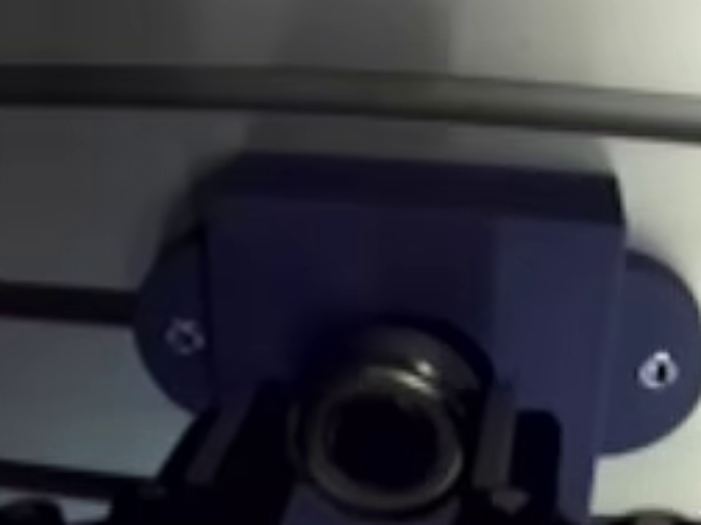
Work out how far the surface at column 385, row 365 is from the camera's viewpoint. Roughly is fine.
18 centimetres
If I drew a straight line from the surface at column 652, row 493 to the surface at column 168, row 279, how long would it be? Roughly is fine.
12 centimetres
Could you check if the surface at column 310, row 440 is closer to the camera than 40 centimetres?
yes
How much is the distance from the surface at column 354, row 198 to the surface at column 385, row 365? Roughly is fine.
3 centimetres
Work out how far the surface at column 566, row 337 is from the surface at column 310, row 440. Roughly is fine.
5 centimetres
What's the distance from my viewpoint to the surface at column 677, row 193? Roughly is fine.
20 centimetres
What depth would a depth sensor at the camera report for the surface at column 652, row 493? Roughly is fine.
23 centimetres
